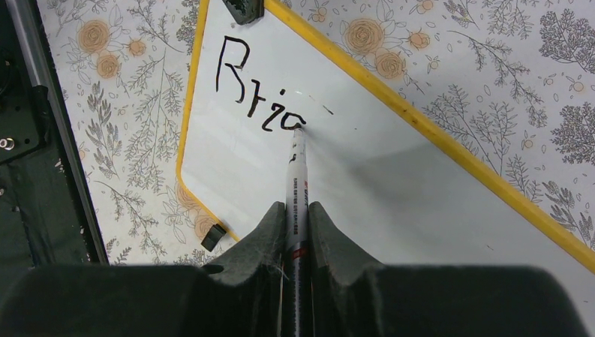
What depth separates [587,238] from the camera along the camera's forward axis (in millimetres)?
295

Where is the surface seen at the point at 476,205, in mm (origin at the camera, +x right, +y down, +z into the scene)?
(83, 17, 149)

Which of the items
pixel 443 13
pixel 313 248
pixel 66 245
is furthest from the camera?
pixel 66 245

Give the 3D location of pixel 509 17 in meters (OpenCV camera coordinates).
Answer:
(0.210, -0.150, 0.318)

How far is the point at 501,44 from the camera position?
317 millimetres

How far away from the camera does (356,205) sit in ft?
0.634

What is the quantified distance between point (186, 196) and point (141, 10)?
0.713 ft

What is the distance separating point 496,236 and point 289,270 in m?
0.104

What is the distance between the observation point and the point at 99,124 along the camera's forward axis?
35.8 cm

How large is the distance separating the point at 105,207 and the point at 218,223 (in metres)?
0.137

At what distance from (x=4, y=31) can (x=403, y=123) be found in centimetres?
47.0

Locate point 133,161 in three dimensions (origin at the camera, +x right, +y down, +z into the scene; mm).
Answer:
(-177, -7, 350)

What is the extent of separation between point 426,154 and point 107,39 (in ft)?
1.234

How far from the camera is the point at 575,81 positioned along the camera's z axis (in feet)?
1.006

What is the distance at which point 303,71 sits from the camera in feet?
0.541

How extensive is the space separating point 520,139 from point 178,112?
1.133 feet

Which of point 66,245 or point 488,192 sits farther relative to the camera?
point 66,245

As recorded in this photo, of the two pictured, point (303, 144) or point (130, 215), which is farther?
point (130, 215)

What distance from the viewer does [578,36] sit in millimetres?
310

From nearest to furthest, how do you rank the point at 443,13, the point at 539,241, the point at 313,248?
the point at 313,248, the point at 539,241, the point at 443,13

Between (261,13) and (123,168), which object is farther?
(123,168)

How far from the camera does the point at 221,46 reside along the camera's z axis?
0.187 metres

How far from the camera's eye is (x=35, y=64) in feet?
1.222
